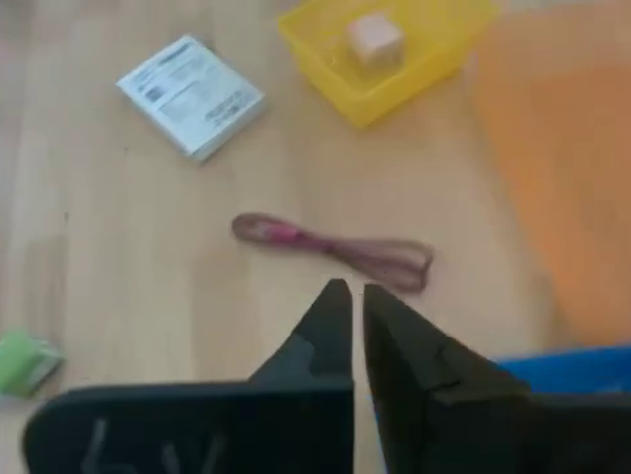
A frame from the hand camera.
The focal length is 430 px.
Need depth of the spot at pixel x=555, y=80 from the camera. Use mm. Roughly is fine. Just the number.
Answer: 383
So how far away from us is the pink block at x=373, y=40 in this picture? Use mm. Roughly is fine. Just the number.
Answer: 374
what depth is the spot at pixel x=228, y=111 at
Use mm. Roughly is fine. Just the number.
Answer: 366
